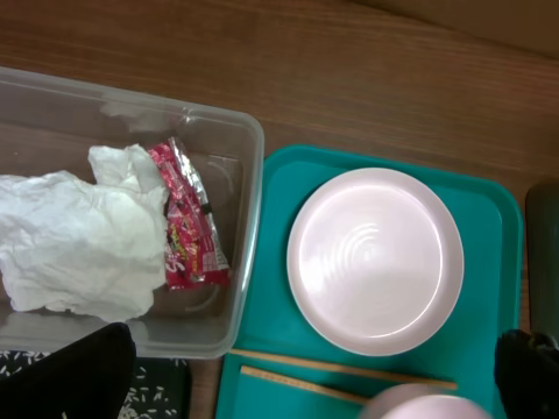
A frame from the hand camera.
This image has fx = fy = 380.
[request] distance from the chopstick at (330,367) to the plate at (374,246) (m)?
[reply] ~0.129 m.
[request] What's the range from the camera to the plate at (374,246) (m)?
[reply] ~0.399 m.
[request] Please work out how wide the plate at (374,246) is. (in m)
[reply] ~0.187 m.
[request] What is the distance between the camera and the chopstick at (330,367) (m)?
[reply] ~0.373 m.
